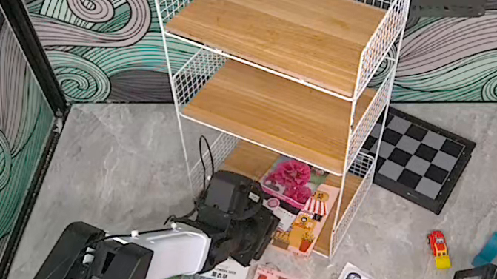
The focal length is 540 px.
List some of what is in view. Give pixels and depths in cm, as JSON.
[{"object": "red yellow toy truck", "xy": [437, 240], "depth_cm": 97.8}]
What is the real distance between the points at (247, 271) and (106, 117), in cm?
51.4
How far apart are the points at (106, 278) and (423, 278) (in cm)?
62.1
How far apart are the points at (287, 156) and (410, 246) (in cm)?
33.3
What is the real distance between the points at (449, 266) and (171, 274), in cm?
53.8
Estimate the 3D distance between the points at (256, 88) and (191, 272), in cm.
35.1
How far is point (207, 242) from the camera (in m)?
0.702
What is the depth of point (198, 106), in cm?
89.3
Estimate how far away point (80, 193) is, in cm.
108.6
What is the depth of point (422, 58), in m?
1.195
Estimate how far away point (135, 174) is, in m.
1.118
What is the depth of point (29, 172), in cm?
116.2
